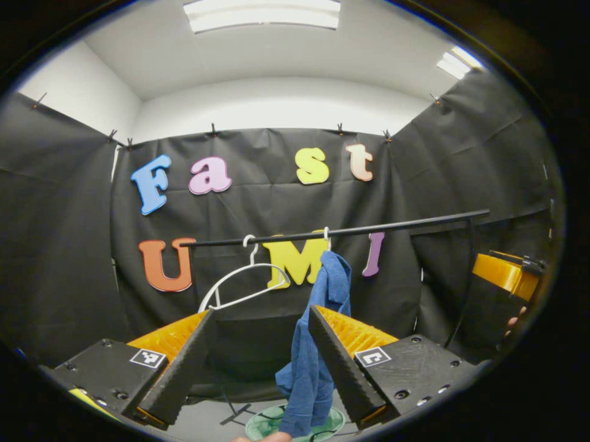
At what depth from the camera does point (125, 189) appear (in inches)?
28.89

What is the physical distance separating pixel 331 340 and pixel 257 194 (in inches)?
34.10

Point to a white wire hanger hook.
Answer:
(326, 232)

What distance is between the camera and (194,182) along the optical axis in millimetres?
846

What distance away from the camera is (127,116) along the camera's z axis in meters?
1.05

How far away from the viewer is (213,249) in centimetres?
81.9

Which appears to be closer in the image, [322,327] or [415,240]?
[322,327]

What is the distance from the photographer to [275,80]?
1.53 m

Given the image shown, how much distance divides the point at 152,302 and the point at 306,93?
2.20m

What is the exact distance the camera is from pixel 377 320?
908 millimetres

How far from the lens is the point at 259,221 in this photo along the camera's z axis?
2.926 feet

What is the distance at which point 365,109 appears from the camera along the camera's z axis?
5.249 ft

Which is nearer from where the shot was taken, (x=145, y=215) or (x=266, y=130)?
(x=145, y=215)

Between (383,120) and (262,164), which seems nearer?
(262,164)

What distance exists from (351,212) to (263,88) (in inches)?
62.73

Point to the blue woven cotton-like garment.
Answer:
(305, 347)

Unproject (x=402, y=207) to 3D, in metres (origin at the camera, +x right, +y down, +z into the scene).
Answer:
(0.663, -0.098, 1.072)

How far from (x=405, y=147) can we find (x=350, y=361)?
1.29 m

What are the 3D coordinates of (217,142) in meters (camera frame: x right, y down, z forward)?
(-0.392, -0.481, 0.912)
